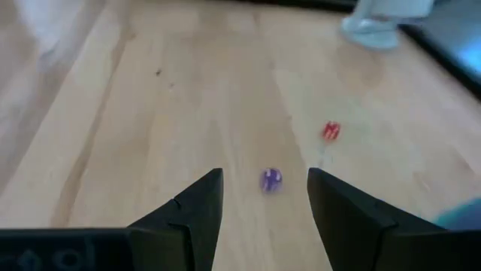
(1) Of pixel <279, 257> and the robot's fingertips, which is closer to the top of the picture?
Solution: the robot's fingertips
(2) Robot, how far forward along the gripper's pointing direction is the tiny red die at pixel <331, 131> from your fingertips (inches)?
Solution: about 5.7 inches
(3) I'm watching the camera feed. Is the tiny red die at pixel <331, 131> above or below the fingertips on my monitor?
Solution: above
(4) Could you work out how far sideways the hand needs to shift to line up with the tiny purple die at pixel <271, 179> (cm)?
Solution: 1.5 centimeters to the right
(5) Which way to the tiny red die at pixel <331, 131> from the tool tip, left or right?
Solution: right
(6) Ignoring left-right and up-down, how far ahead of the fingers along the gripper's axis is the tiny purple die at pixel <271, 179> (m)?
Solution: about 0.085 meters
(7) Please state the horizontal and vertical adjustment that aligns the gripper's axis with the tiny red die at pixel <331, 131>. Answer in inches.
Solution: 3.3 inches to the right; 1.1 inches down
